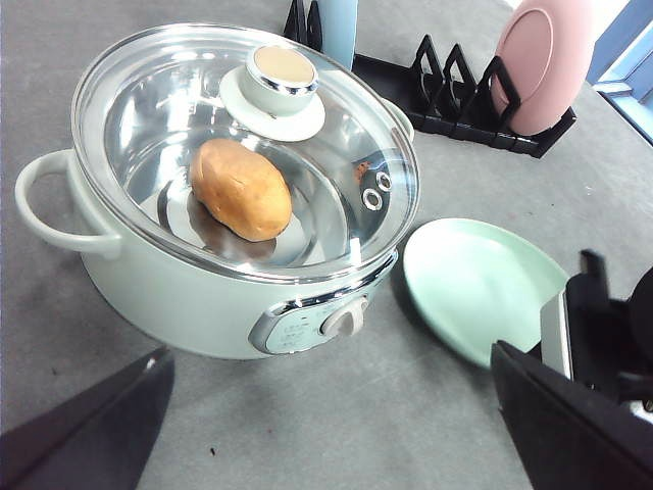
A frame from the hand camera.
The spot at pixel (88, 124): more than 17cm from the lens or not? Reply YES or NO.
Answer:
YES
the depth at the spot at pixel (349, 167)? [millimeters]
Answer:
424
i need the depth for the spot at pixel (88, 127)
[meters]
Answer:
0.290
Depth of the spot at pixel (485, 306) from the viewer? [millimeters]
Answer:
508
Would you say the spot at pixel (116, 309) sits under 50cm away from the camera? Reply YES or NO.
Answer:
YES
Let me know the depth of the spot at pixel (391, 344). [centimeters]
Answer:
43.7
